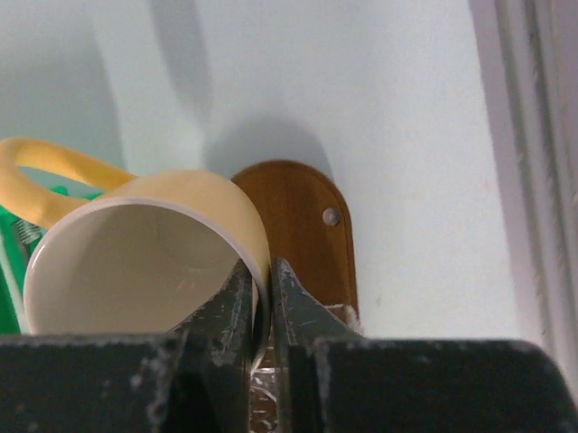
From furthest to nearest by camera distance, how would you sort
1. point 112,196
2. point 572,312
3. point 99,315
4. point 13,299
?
point 572,312 > point 13,299 > point 99,315 > point 112,196

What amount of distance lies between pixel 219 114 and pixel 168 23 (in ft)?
0.241

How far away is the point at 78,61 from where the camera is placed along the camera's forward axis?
276 millimetres

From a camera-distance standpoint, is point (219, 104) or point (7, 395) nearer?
point (7, 395)

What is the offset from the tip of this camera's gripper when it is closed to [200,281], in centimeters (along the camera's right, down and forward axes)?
(-3.3, 1.4, 3.9)

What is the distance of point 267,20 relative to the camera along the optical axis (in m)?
0.276

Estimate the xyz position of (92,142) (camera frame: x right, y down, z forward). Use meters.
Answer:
(-0.149, -0.057, 0.284)

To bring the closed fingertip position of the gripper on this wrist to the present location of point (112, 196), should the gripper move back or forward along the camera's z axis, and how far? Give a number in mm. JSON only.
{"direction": "back", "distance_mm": 40}

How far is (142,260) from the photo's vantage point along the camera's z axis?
17.1cm

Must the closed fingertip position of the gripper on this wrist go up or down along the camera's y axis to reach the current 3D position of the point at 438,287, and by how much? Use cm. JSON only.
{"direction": "down", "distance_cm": 3.7}

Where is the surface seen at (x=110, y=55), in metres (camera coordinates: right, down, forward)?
(-0.131, -0.119, 0.276)

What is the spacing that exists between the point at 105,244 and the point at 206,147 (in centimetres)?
15.3

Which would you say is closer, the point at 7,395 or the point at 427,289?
the point at 7,395

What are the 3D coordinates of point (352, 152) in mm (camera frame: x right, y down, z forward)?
(46, -47, 291)

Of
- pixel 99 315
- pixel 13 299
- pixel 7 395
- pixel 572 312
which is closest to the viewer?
pixel 7 395

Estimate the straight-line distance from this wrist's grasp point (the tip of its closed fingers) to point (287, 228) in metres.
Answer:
0.123

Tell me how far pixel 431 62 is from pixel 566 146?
0.148 metres

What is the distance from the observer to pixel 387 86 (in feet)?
0.934

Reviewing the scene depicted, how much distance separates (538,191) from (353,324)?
19.3cm

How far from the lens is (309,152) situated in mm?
290

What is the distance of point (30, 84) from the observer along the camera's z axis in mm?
277

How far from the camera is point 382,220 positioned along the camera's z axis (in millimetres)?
299

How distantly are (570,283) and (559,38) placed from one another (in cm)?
20.4

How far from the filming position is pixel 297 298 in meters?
0.099

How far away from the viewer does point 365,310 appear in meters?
0.309

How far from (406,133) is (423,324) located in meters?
0.149
